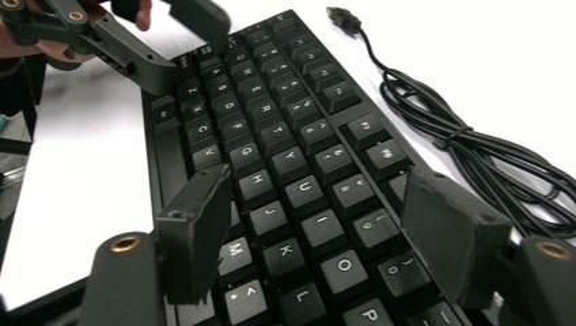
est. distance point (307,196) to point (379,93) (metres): 0.09
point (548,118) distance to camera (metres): 0.16
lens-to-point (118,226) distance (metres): 0.16
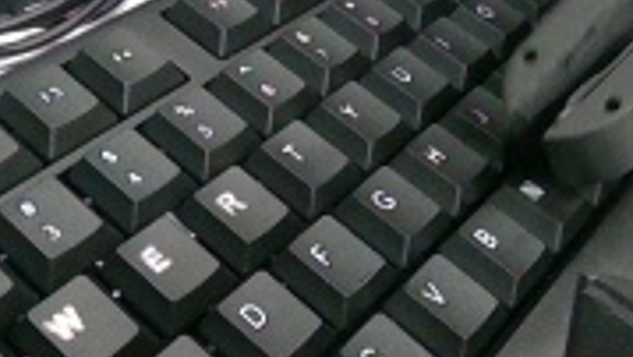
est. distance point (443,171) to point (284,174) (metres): 0.03
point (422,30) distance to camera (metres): 0.20
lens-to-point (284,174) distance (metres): 0.15
